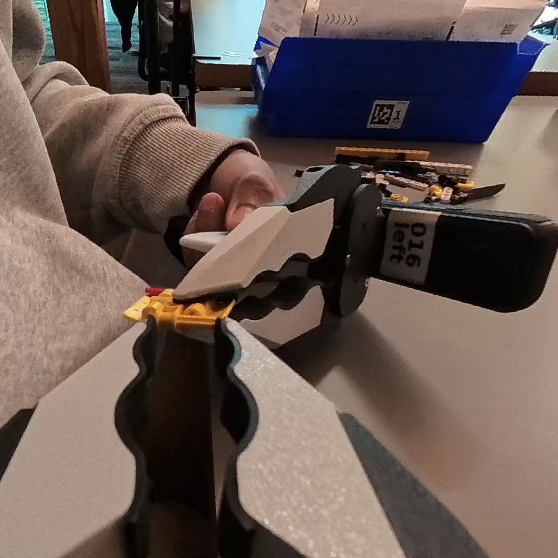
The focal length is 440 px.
Query: Camera-to-spot at <74, 135> range? Use a full sentence.
Result: The estimated depth of the spot at <74, 135> from the camera is 30.4 cm.
Query: I'm trying to figure out if the grey table at pixel <511, 405> or the blue bin at pixel <388, 90> is closer to the camera. Which? Use a full sentence.
Result: For the grey table at pixel <511, 405> versus the blue bin at pixel <388, 90>, closer to the camera is the grey table.
Query: I'd like the distance from the camera to the spot at <480, 530>. Use a full sentence.
Result: Measured from the camera, the spot at <480, 530> is 19.8 cm away.
Query: i need the depth for the spot at <39, 490>
Use a full sentence.
Result: The spot at <39, 490> is at a depth of 6.2 cm.
